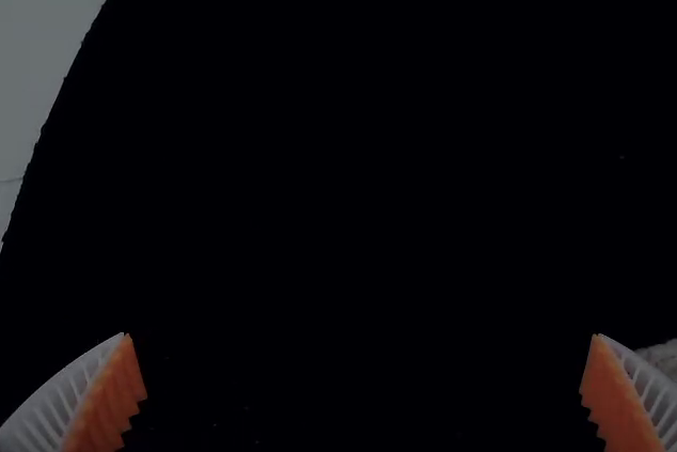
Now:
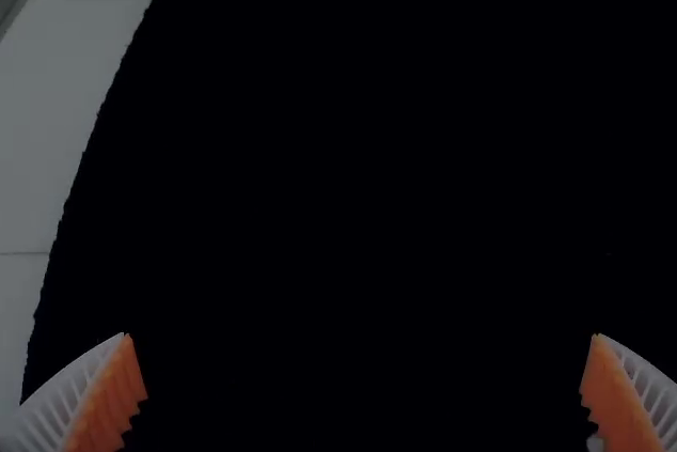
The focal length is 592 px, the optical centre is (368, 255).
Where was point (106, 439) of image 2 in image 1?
on the gripper
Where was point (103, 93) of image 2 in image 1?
[86, 19]
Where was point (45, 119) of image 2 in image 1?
[28, 49]
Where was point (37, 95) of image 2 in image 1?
[22, 30]
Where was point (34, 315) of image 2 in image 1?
[2, 237]
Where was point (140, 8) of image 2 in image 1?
out of view
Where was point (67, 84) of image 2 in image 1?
[52, 16]
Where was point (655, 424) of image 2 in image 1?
on the gripper
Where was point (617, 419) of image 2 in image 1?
on the gripper
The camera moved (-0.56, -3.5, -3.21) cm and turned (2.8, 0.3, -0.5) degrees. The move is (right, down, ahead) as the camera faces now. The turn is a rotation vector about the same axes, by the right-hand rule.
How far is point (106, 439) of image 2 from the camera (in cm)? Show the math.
In image 1: it moves with the camera, so can't triangulate
Depth ~ 9.5 cm
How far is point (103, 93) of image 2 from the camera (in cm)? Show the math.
In image 1: (86, 19)
Lens distortion: too large to triangulate
Depth ~ 39.8 cm
